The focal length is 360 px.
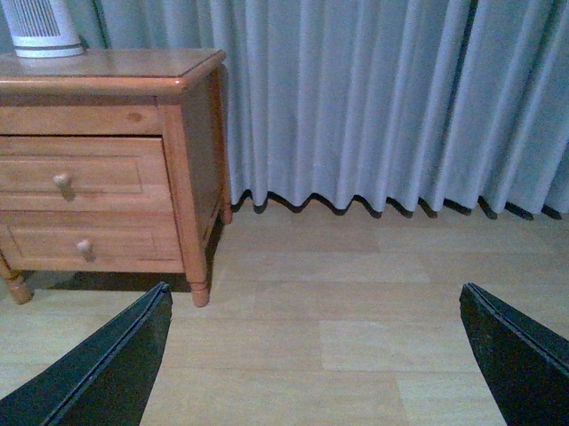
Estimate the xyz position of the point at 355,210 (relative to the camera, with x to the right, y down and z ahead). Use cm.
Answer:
(23.4, -2.1, 118.1)

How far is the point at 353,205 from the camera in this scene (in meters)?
1.207

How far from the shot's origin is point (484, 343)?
8.9 cm

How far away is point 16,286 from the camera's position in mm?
785

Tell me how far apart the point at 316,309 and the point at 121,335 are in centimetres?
77.8

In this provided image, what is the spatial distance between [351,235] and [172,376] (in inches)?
24.58

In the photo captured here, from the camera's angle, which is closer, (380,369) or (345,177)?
(380,369)

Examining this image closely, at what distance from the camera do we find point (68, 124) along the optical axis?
58.1cm

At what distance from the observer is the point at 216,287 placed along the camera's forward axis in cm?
87.9

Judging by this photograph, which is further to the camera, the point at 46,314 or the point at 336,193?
the point at 336,193

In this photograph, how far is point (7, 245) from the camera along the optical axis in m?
0.697

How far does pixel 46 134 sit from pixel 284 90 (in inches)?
22.52

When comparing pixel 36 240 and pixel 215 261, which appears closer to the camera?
pixel 36 240

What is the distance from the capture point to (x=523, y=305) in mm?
827

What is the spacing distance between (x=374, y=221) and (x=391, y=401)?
0.594 meters

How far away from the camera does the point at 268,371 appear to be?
682 millimetres

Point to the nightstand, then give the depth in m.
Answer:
[191,160], 0.655 m

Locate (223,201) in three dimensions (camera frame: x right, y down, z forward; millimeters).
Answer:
(-181, -45, 1050)
